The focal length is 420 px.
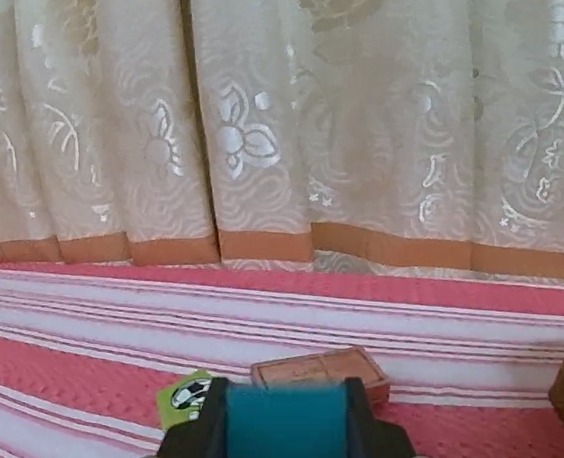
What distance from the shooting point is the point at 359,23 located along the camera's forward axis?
316 mm

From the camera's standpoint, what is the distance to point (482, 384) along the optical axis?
0.23m

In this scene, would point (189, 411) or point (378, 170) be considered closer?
point (189, 411)

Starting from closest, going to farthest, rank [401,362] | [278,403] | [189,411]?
1. [278,403]
2. [189,411]
3. [401,362]

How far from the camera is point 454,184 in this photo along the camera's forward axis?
0.34m

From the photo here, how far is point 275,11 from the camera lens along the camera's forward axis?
1.052 feet

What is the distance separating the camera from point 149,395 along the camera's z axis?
23.1 centimetres

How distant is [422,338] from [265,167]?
19.0 cm

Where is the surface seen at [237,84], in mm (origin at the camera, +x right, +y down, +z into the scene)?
(-36, -119, 321)

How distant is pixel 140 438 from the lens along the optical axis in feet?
0.64

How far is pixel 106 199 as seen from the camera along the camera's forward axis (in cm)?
39.7

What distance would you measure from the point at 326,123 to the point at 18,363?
0.33 meters

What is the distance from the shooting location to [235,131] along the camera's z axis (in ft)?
1.11

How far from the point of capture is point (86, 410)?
215mm

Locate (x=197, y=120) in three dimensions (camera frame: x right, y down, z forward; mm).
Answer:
(-74, -97, 350)

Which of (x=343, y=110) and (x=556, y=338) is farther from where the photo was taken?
(x=343, y=110)

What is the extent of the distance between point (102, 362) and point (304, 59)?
11.99 inches

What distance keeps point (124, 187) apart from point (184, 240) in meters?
0.08

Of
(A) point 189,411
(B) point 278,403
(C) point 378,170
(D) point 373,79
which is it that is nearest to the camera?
(B) point 278,403

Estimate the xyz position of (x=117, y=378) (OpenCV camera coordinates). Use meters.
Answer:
(-0.111, 0.097, 0.246)

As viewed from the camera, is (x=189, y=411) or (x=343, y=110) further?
(x=343, y=110)

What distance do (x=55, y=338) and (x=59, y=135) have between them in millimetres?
207

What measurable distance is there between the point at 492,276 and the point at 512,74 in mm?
199
